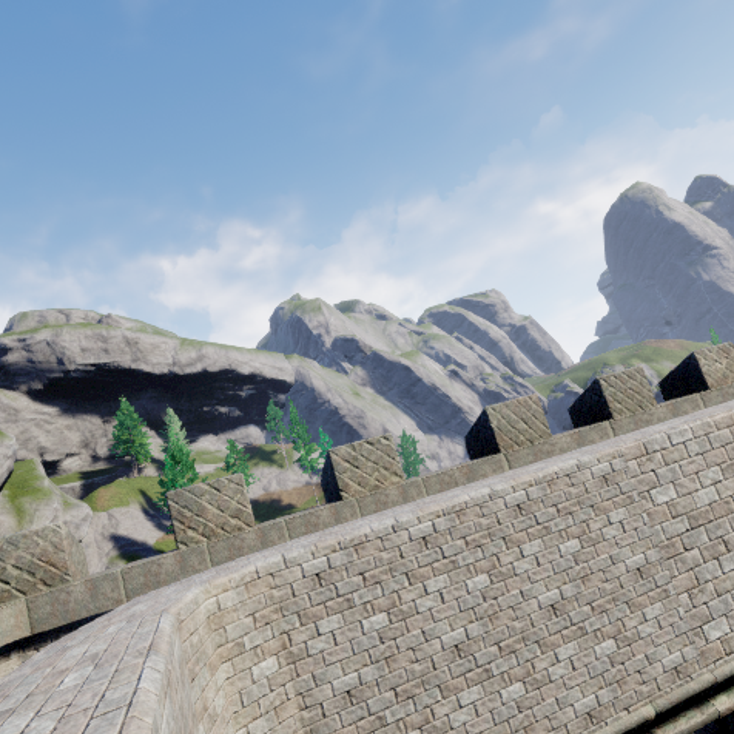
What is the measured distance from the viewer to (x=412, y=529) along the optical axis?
15.9 feet

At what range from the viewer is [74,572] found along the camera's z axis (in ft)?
24.6

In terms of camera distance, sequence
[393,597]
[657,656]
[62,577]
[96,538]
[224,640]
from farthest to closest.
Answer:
[96,538] → [62,577] → [657,656] → [393,597] → [224,640]

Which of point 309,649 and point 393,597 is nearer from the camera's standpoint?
point 309,649

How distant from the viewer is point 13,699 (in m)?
2.07

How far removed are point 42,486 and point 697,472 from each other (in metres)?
60.0

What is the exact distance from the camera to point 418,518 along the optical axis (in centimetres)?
490

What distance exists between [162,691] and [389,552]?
300 cm

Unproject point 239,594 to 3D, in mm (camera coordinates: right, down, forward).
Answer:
(-1109, 1975, 4086)

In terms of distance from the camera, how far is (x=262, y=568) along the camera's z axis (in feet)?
14.1

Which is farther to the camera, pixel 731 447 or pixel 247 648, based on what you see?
pixel 731 447

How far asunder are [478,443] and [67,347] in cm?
7633

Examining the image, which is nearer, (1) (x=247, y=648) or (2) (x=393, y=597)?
(1) (x=247, y=648)

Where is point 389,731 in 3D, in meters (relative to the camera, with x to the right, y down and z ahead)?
(0.18, 3.24, 4.27)

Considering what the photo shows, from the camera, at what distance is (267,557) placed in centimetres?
447

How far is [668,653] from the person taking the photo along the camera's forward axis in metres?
5.40

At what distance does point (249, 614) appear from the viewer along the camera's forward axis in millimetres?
4079

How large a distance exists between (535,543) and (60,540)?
7.07 meters

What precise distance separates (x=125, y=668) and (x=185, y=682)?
968 mm

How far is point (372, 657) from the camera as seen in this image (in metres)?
4.40

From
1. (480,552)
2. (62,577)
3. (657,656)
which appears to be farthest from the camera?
(62,577)

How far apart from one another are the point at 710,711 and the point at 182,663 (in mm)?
5688

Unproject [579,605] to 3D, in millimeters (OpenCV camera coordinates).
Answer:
(2149, 2474, 5212)
